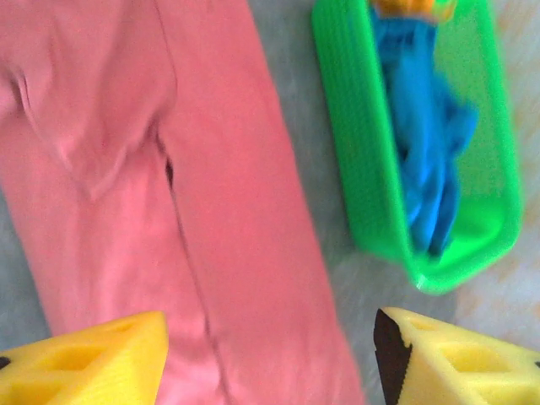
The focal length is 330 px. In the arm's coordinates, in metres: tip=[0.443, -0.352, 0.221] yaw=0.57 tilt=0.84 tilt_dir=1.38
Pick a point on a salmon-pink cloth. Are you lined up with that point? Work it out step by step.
Salmon-pink cloth: pixel (119, 89)
Going straight down, the gripper lands at: (116, 275)
Error right in the picture ≈ -0.004 m
Error up in the picture ≈ 0.148 m
Picture right, in the arm's axes = (cos(yaw), sin(yaw)) = (cos(0.57), sin(0.57)) = (0.842, 0.540)
Picture up, in the arm's axes = (-sin(yaw), cos(yaw)) = (-0.540, 0.842)
Move = error right · picture right + error up · picture up = -0.004 · (0.842, 0.540) + 0.148 · (-0.540, 0.842) = (-0.083, 0.122) m
Goal = tip + move = (0.443, -0.352) + (-0.083, 0.122) = (0.360, -0.230) m
Length of the move = √((-0.083)² + 0.122²) = 0.148 m
Lined up (within 0.02 m)? 0.148 ≥ 0.02, so no
